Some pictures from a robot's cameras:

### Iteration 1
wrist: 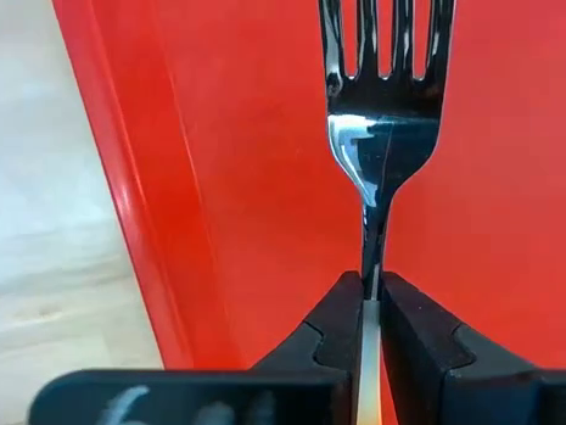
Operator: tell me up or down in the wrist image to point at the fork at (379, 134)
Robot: up

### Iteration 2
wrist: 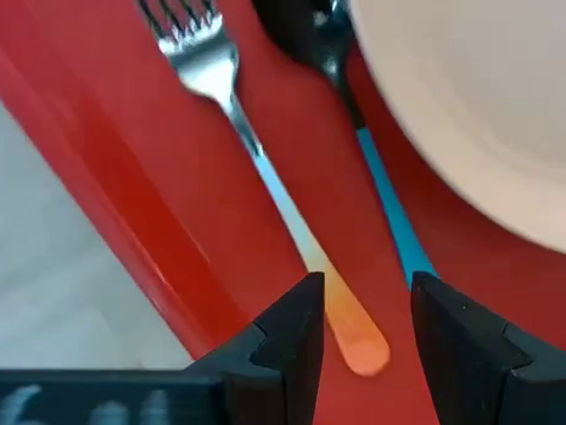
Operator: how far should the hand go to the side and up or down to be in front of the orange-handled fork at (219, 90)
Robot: left: 57 mm, then up: 51 mm

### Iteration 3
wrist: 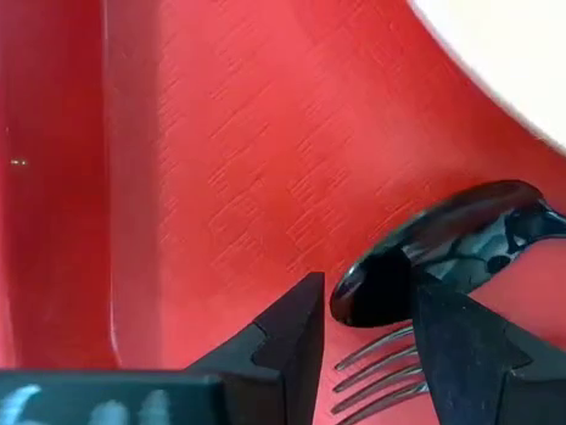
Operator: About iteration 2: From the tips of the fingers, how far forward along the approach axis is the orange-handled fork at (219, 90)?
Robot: 66 mm
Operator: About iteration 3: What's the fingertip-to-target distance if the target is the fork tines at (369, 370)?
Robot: 25 mm
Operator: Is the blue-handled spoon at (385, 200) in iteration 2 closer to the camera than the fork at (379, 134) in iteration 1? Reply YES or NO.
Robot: NO
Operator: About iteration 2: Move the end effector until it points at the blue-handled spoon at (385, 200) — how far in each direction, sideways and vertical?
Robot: right: 11 mm, then up: 5 mm
